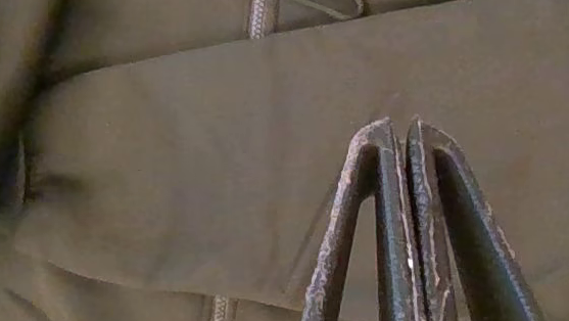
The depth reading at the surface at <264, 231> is 42 cm.
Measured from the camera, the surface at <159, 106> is 46 cm away.
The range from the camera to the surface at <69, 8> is 50 cm.
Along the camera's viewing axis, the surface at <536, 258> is 35 cm out.
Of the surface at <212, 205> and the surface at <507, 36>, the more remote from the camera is the surface at <212, 205>.
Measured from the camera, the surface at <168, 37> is 46 cm away.
